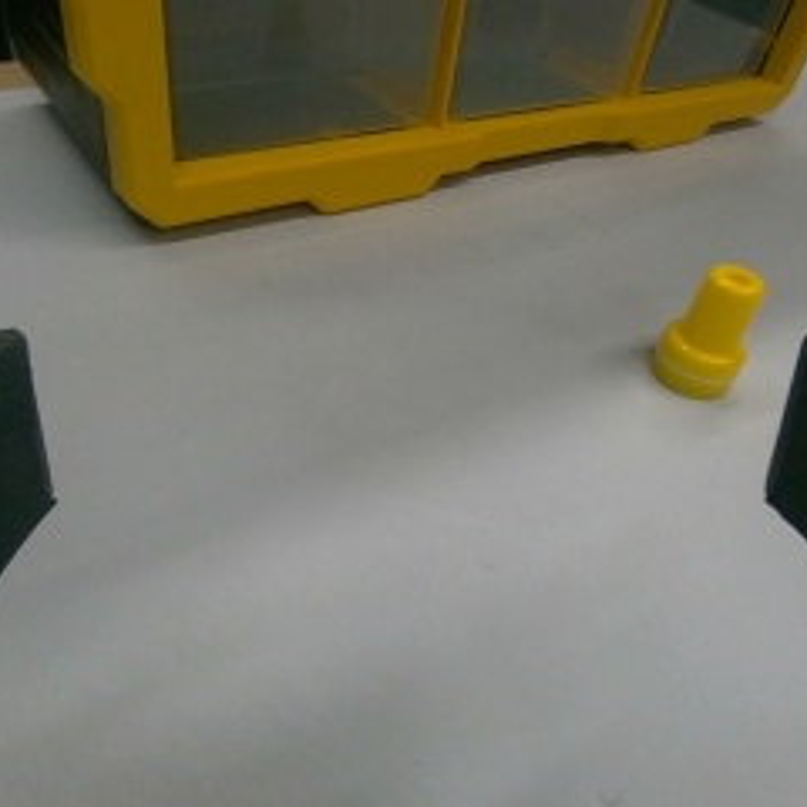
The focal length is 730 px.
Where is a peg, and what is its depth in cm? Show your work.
Pixel: (711, 334)
Edge pixels: (680, 395), (745, 265)
Apparent span = √((745 − 680)² + (395 − 265)²) = 145 px
True span ≈ 4.4 cm
Distance from the camera = focal length × true span / apparent span = 730 × 4.4 / 145 = 22.2 cm
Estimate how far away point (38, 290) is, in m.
0.237
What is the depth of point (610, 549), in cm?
18.4
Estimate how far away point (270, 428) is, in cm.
20.2
